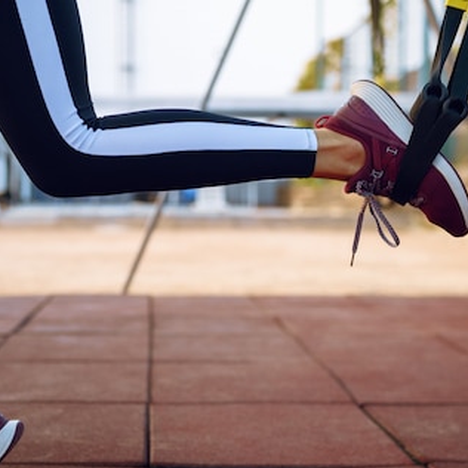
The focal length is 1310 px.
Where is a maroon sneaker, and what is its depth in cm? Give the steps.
Position in the image: (387, 160)
Opposite edges: (347, 101), (461, 236)
Apparent span = sqrt((461 - 347)^2 + (236 - 101)^2) = 177 px
Actual span: about 24.1 cm
Distance = focal length * actual span / apparent span = 1310 * 24.1 / 177 = 178.4 cm
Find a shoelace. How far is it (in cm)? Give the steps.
Position in the image: (376, 216)
Opposite edges: (353, 265), (372, 172)
Apparent span = sqrt((372 - 353)^2 + (265 - 172)^2) = 95 px
Actual span: about 13.1 cm
Distance = focal length * actual span / apparent span = 1310 * 13.1 / 95 = 180.6 cm
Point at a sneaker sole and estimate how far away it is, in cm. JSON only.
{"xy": [405, 135], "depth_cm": 179.0}
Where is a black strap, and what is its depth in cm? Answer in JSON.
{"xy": [440, 101], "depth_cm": 178.1}
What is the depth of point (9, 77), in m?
1.668
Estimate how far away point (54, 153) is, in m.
1.698
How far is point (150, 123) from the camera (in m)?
1.729
